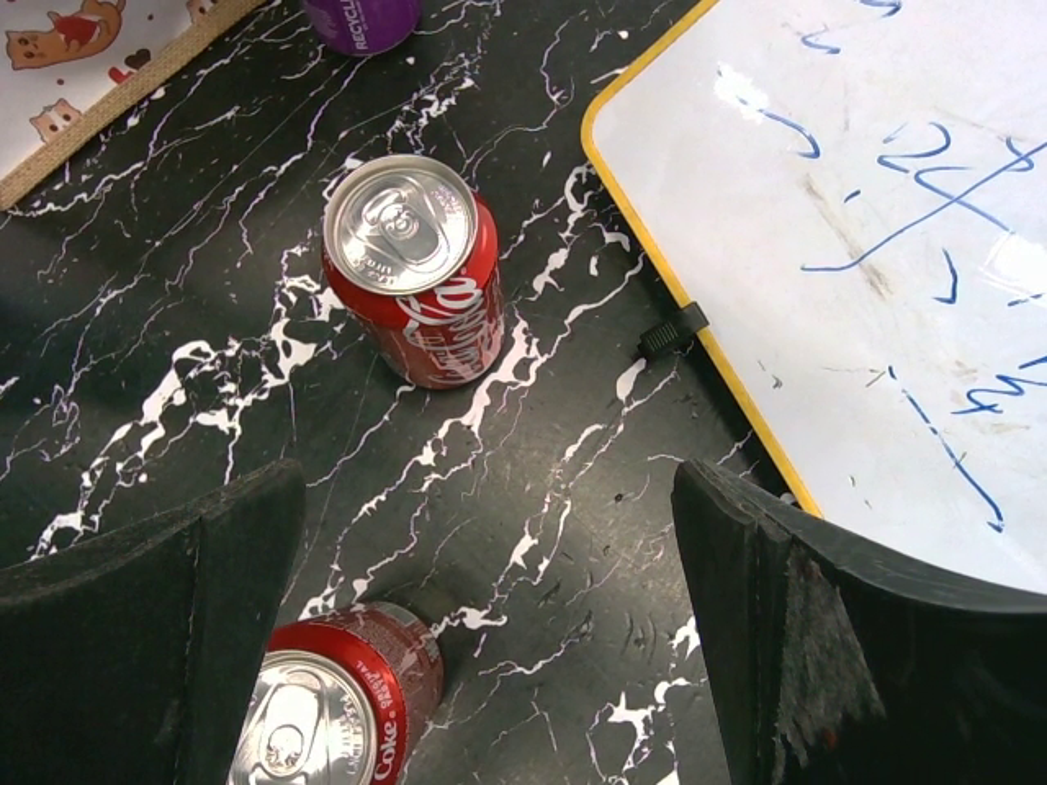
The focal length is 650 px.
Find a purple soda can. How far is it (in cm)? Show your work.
Position in the image: (362, 28)
Endpoints: (314, 27), (414, 27)
Span in pixels = 414 - 314 = 100 px
True span ≈ 5.5 cm
Distance = focal length * true span / span in pixels = 650 * 5.5 / 100 = 35.8 cm
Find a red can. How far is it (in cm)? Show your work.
Position in the image: (409, 236)
Endpoints: (357, 318), (491, 217)
Span in pixels = sqrt((491 - 357)^2 + (318 - 217)^2) = 168 px
True span ≈ 6.1 cm
Distance = focal length * true span / span in pixels = 650 * 6.1 / 168 = 23.6 cm
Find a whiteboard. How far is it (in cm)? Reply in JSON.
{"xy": [823, 167], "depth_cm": 27.4}
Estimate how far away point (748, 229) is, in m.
0.292
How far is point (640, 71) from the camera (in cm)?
31.1
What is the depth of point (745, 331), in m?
0.296
